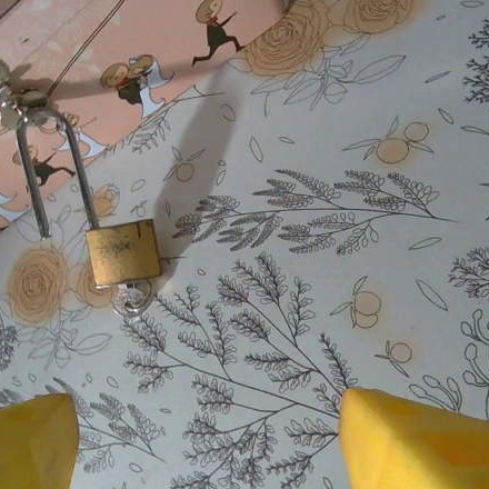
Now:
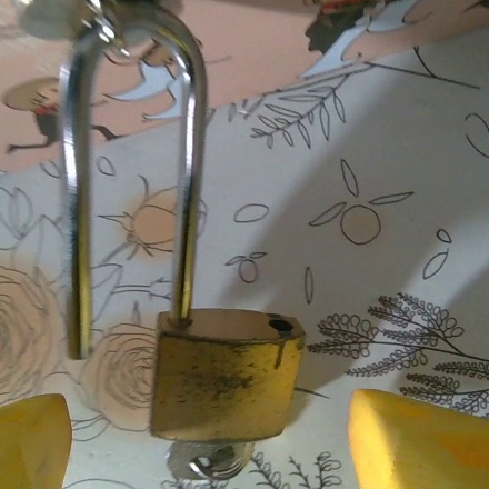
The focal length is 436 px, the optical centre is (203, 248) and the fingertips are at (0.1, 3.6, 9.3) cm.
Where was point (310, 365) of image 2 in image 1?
[174, 244]
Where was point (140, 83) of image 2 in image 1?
[65, 140]
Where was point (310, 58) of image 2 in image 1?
[137, 107]
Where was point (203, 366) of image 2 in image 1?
[105, 241]
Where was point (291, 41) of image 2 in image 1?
[119, 103]
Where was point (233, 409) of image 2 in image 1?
[126, 261]
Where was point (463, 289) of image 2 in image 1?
[236, 183]
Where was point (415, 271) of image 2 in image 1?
[212, 183]
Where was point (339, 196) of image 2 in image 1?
[173, 162]
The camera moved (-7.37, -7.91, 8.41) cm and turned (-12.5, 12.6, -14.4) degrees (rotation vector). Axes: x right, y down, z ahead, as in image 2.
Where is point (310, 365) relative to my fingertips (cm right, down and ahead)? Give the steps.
Match in image 1: (174, 244)
Lens distortion: small
Without the rotation = (174, 244) rotated by (12.5, -12.6, 14.4) degrees = (88, 125)
Disparity in y = 125 − 365 = -240 px
Pixels from centre = 125 − 248 = -123 px
Depth = (focal length × move down − pixels from centre × move ahead) ÷ disparity = (436 × (-7.91) − (-123) × 8.41) ÷ (-240) = (-3448.76 − (-1034.43)) ÷ (-240) = -2414.33 ÷ (-240) = 10.1 cm
Right of the camera = (x − centre x) × depth ÷ focal length = (310 − 203) × 10.1 ÷ 436 = 2.5 cm
Down from the camera = (y − centre y) × depth ÷ focal length = (365 − 248) × 10.1 ÷ 436 = 2.7 cm
From the fingertips = (right, down, depth) − fingertips = (2.5, 2.7, 10.1) − (0.1, 3.6, 9.3) = (2.4, -0.9, 0.8) cm
Between the fingers? maybe
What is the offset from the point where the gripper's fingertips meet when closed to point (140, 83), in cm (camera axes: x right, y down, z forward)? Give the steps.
Match in image 1: (65, 140)
Lens distortion: small
Without the rotation = (65, 140) rotated by (12.5, -12.6, 14.4) degrees = (-17, -38)
Disparity in x = -17 − 140 = -157 px
Pixels from centre = -17 − 203 = -220 px
Depth = (focal length × move right − pixels from centre × move ahead) ÷ disparity = (436 × (-7.37) − (-220) × 8.41) ÷ (-157) = (-3213.32 − (-1850.2)) ÷ (-157) = -1363.12 ÷ (-157) = 8.7 cm
Right of the camera = (x − centre x) × depth ÷ focal length = (140 − 203) × 8.7 ÷ 436 = -1.3 cm
Down from the camera = (y − centre y) × depth ÷ focal length = (83 − 248) × 8.7 ÷ 436 = -3.3 cm
From the fingertips = (right, down, depth) − fingertips = (-1.3, -3.3, 8.7) − (0.1, 3.6, 9.3) = (-1.4, -6.9, -0.6) cm
Between the fingers? no
